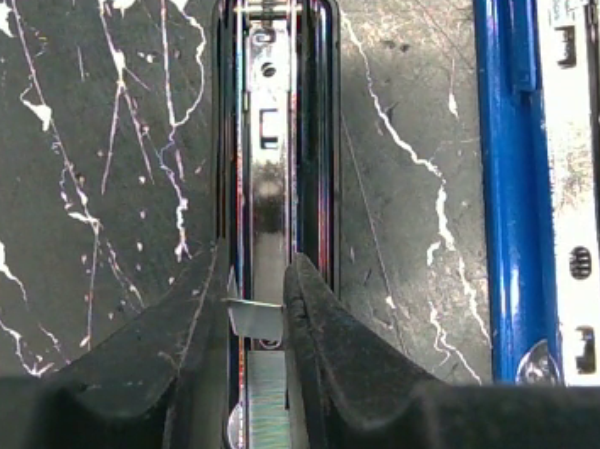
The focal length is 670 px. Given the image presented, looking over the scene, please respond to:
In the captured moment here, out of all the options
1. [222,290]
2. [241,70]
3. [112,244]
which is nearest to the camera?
[222,290]

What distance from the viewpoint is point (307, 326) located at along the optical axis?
98 millimetres

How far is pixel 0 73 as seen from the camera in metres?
0.205

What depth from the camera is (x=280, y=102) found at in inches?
6.73

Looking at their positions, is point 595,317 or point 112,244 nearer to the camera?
point 595,317

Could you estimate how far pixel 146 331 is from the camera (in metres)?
0.095

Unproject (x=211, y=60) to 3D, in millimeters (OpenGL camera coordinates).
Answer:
(-27, 50, -199)

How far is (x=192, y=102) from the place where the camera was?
7.96 inches

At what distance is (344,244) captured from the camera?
0.682ft

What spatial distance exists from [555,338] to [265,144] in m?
0.092

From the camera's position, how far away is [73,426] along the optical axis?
0.041m

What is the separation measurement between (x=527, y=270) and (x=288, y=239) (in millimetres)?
71

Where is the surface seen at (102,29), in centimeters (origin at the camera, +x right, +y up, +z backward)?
(-6.1, 6.0, -20.0)

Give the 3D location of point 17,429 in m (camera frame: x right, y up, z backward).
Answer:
(-0.014, -0.010, -0.033)

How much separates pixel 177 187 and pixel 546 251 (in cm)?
10.9

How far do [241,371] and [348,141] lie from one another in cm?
7.4

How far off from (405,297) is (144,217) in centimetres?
8.6

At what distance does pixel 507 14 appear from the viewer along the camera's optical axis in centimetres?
18.4

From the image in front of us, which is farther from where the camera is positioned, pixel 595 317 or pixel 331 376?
pixel 595 317

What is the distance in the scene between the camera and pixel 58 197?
21.2 centimetres

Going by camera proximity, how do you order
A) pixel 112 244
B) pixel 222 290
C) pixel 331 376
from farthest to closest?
pixel 112 244
pixel 222 290
pixel 331 376

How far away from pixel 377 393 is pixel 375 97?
0.449 ft

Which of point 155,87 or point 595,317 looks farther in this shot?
point 155,87
